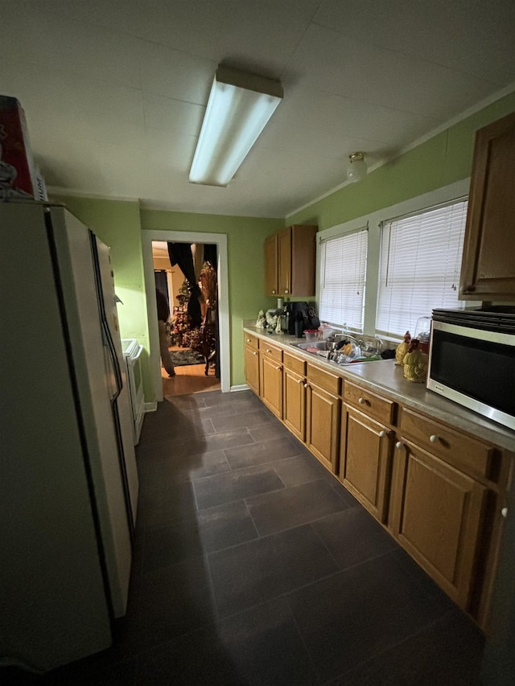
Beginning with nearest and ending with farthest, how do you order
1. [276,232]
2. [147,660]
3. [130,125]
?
[147,660] → [130,125] → [276,232]

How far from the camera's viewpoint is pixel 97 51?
117cm

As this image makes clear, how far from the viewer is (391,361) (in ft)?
6.42

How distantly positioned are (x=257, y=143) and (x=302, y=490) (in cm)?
250

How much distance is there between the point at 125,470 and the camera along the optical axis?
146 cm

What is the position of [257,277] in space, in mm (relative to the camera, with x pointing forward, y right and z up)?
(3887, 6, 936)

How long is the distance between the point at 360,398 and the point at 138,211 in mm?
2991

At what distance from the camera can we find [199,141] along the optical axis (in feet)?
5.94

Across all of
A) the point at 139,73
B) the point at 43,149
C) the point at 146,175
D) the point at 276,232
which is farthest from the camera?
the point at 276,232

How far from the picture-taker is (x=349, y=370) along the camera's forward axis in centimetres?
176

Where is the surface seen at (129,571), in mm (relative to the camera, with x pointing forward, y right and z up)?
(1389, -646, -1158)

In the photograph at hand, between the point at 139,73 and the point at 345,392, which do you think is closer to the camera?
the point at 139,73

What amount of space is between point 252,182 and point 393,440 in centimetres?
246

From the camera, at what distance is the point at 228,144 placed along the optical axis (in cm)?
178

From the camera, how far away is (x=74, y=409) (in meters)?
0.95

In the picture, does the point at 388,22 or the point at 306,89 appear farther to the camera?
the point at 306,89

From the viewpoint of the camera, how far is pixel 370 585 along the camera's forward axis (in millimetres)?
1352

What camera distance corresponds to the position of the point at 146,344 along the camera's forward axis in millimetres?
3334

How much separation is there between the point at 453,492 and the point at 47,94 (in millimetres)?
2713

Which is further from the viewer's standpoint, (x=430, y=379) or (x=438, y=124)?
(x=438, y=124)

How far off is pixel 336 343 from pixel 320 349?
31 centimetres

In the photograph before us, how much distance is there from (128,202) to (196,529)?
10.4 ft

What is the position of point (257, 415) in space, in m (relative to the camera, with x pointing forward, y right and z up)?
(3.24, 0.00, -0.86)
